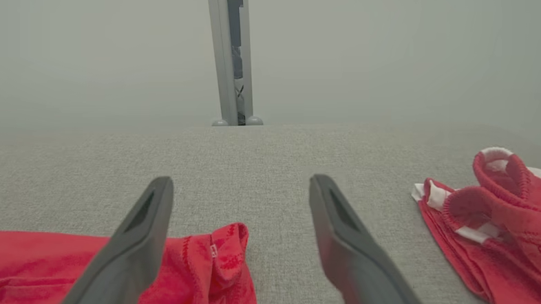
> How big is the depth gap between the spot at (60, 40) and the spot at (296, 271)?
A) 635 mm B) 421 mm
B) 421 mm
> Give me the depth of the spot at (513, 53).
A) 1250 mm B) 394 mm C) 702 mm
C) 702 mm
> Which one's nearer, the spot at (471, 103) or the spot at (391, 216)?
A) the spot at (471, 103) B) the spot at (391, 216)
B) the spot at (391, 216)
